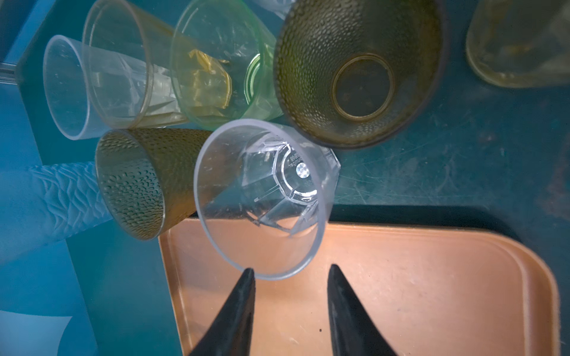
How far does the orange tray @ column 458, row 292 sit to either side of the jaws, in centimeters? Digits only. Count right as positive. 12.8
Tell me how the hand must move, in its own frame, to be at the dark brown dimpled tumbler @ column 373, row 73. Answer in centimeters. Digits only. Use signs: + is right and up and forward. 6.7, 7.6, 9.9
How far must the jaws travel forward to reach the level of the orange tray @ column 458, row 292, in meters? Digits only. 0.029
